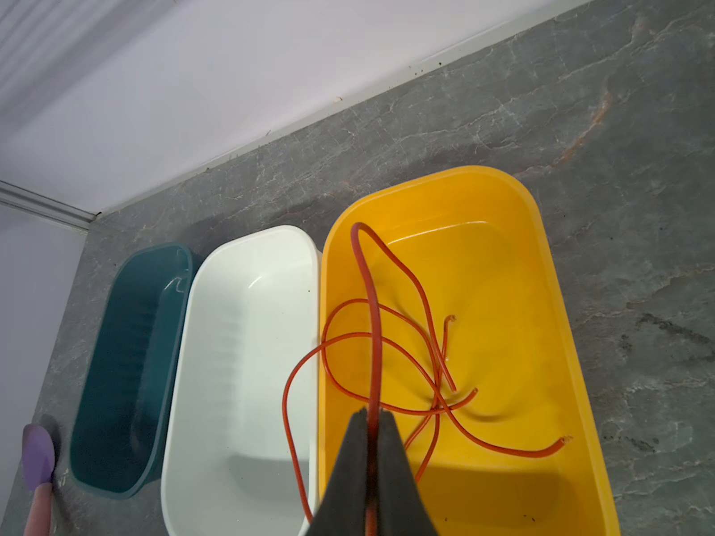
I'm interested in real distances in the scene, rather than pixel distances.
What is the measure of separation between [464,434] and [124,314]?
0.437m

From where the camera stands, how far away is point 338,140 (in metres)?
0.377

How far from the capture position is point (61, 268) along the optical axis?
0.666 meters

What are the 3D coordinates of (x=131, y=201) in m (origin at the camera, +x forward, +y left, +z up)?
(0.623, 0.455, 0.128)

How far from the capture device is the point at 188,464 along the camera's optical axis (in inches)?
11.42

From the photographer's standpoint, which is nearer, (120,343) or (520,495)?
(520,495)

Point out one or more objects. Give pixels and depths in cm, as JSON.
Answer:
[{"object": "yellow tub", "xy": [556, 297], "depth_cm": 16.8}]

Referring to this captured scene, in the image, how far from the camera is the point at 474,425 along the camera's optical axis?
0.739ft

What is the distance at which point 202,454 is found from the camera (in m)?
0.303

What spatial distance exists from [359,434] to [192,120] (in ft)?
1.695

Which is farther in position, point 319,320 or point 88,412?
point 88,412

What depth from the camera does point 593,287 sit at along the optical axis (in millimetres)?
214

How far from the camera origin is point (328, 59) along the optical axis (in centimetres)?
36.7

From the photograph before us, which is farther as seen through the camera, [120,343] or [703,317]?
[120,343]

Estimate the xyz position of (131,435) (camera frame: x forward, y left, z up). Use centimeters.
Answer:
(39.8, 28.4, -19.7)

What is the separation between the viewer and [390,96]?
0.354 metres

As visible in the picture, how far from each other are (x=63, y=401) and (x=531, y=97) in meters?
0.779

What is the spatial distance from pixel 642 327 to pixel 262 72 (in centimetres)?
45.7
